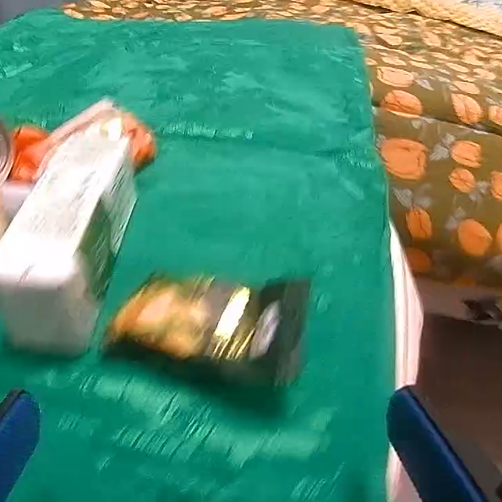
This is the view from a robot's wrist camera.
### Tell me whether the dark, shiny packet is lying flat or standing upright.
Lying flat

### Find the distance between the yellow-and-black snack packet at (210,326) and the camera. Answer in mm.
164mm

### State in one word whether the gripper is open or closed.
Open

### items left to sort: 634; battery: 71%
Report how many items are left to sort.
There are 634 items left to sort.

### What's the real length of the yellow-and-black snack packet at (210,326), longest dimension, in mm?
76mm

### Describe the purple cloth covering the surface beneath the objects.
The cloth covering the surface is green, not purple.

